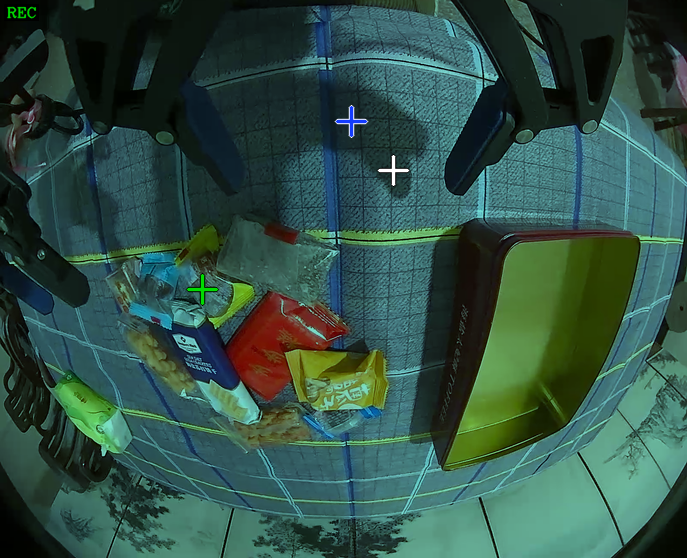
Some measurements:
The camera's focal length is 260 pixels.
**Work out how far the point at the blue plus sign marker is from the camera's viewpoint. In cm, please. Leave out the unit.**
13.4

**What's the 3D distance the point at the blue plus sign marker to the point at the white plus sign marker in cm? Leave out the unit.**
3.7

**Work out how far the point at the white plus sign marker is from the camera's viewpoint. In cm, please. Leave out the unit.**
14.4

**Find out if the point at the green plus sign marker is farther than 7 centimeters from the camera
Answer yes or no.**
Yes

